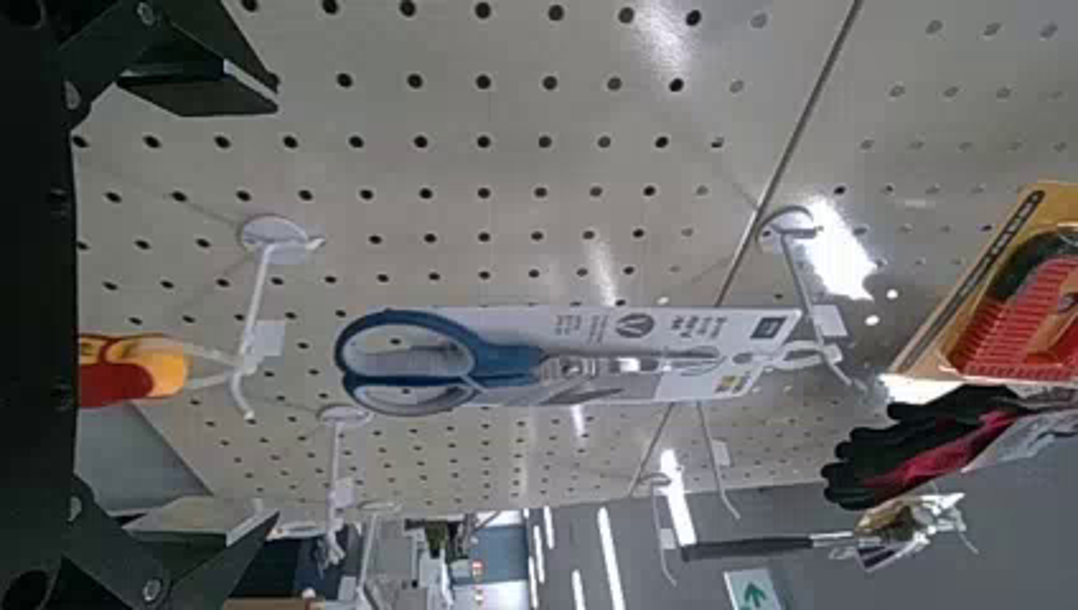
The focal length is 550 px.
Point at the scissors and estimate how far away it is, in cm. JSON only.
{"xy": [469, 364], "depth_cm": 24.0}
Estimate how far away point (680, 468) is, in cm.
57.1
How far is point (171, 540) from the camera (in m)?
0.115
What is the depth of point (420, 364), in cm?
24.1
